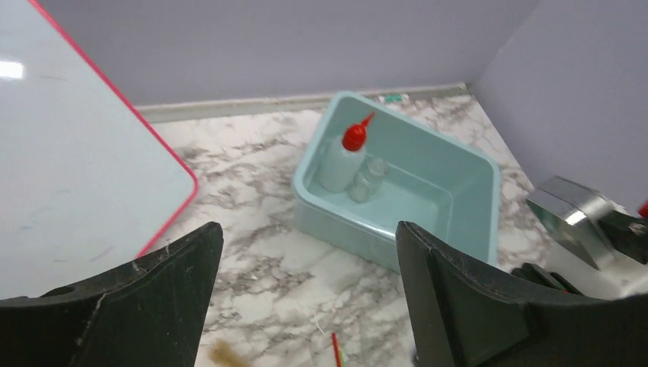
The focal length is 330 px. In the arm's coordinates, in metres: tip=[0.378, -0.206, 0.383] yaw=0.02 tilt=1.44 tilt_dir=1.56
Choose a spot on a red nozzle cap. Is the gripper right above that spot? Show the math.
Red nozzle cap: at (354, 139)
Where the gripper would land: (251, 339)
Error right in the image ~ 0.108 m
Error up in the image ~ 0.252 m
Image right, in the arm's axes = (cos(yaw), sin(yaw)) = (cos(0.02), sin(0.02)) = (1.000, 0.020)
Image up, in the arm's axes = (-sin(yaw), cos(yaw)) = (-0.020, 1.000)
Move = error right * image right + error up * image up = 0.108 * (1.000, 0.020) + 0.252 * (-0.020, 1.000) = (0.103, 0.254) m
Goal = tip + move = (0.378, -0.206) + (0.103, 0.254) = (0.481, 0.048) m
Length of the move = sqrt(0.103**2 + 0.254**2) = 0.274 m
Lined up (within 0.02 m)? 0.274 >= 0.02, so no
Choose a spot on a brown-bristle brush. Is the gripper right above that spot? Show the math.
Brown-bristle brush: at (221, 348)
Where the gripper would land: (251, 339)
Error right in the image ~ -0.036 m
Error up in the image ~ -0.011 m
Image right, in the arm's axes = (cos(yaw), sin(yaw)) = (cos(0.02), sin(0.02)) = (1.000, 0.020)
Image up, in the arm's axes = (-sin(yaw), cos(yaw)) = (-0.020, 1.000)
Move = error right * image right + error up * image up = -0.036 * (1.000, 0.020) + (-0.011) * (-0.020, 1.000) = (-0.036, -0.012) m
Goal = tip + move = (0.378, -0.206) + (-0.036, -0.012) = (0.342, -0.218) m
Length of the move = sqrt((-0.036)**2 + (-0.012)**2) = 0.038 m
Lined up (within 0.02 m)? 0.038 >= 0.02, so no
